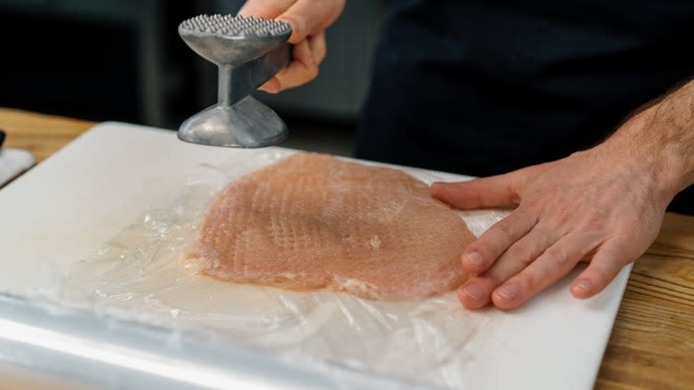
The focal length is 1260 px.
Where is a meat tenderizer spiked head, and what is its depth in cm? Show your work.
Location: (238, 78)
Opposite edges: (235, 147), (239, 15)
Size in pixels = sqrt((239 - 235)^2 + (147 - 15)^2) = 132 px
Real size ≈ 9.0 cm
Depth = focal length * real size / size in pixels = 1260 * 9.0 / 132 = 85.9 cm
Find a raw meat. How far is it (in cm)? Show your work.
Location: (334, 231)
Opposite edges: (205, 220), (470, 241)
Size in pixels = sqrt((470 - 205)^2 + (241 - 220)^2) = 266 px
Real size ≈ 19.5 cm
Depth = focal length * real size / size in pixels = 1260 * 19.5 / 266 = 92.4 cm
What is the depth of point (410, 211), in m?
0.961
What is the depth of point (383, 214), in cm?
95.8
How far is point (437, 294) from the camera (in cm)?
87.1
